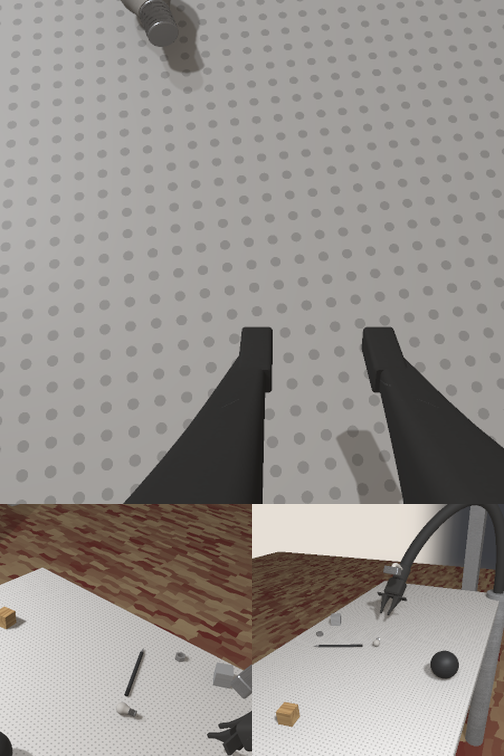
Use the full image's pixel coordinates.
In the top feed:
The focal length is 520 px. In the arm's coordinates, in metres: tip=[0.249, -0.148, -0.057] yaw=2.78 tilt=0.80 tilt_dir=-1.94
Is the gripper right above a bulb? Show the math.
Bulb: pixel (154, 20)
Where the gripper would land if it went straight down: (306, 364)
Gap right in the picture ≈ -0.055 m
Gap up in the picture ≈ 0.122 m
Picture right, in the arm's axes = (cos(yaw), sin(yaw)) = (cos(2.78), sin(2.78)) = (-0.935, 0.354)
Picture up, in the arm's axes = (-sin(yaw), cos(yaw)) = (-0.354, -0.935)
Move = gap right × picture right + gap up × picture up = -0.055 × (-0.935, 0.354) + 0.122 × (-0.354, -0.935) = (0.008, -0.134) m
Goal = tip + move = (0.249, -0.148) + (0.008, -0.134) = (0.257, -0.282) m
Length of the move = √(0.008² + (-0.134)²) = 0.134 m
Lined up (within 0.02 m)? 0.134 ≥ 0.02, so no
